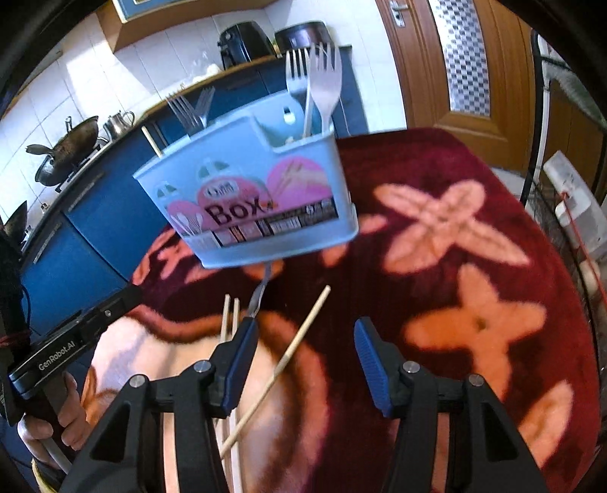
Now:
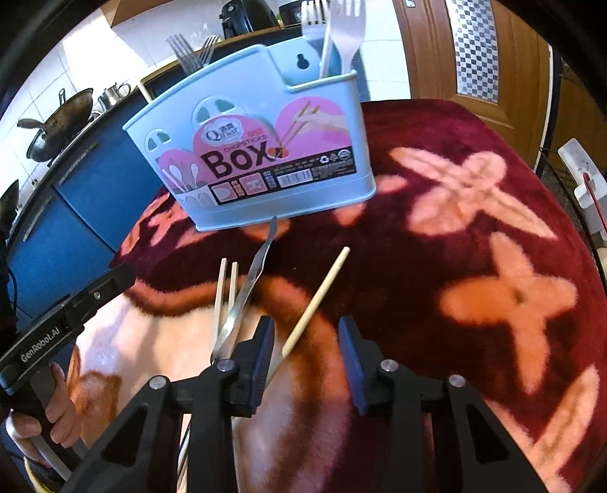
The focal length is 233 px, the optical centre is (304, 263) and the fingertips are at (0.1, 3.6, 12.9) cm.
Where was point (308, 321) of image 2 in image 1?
[295, 348]
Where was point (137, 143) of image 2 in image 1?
[147, 192]
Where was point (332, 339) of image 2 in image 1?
[313, 363]
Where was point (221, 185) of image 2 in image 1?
[223, 231]
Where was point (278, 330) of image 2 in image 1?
[271, 356]
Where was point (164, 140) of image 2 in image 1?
[171, 191]
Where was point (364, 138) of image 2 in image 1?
[344, 187]
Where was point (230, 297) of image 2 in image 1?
[233, 329]
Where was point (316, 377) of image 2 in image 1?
[300, 393]
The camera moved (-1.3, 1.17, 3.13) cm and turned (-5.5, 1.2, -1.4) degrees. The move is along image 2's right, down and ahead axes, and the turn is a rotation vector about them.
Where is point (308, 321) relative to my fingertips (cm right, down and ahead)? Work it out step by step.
Match in image 1: (295, 348)
Lens distortion: too large to triangulate
Depth by eye ≈ 13.0 cm
Right of the camera = (x - centre x) × depth / focal length = (308 - 304) × 13.0 / 233 = 0.2 cm
Down from the camera = (y - centre y) × depth / focal length = (321 - 263) × 13.0 / 233 = 3.2 cm
From the fingertips = (right, down, depth) - fingertips = (0.2, 3.2, 13.0) - (0.1, 3.6, 12.9) = (0.1, -0.4, 0.1) cm
If I closed now, would that point be between the fingertips? yes
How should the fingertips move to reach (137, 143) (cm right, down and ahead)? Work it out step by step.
Match in image 1: (147, 192)
Lens distortion: too large to triangulate
Depth by eye ≈ 14.5 cm
Right of the camera ≈ -14.6 cm
Down from the camera ≈ -10.5 cm
From the fingertips = (right, down, depth) - fingertips = (-14.6, -10.5, 14.5) - (0.1, 3.6, 12.9) = (-14.7, -14.1, 1.6) cm
If I closed now, would that point be between the fingertips? no
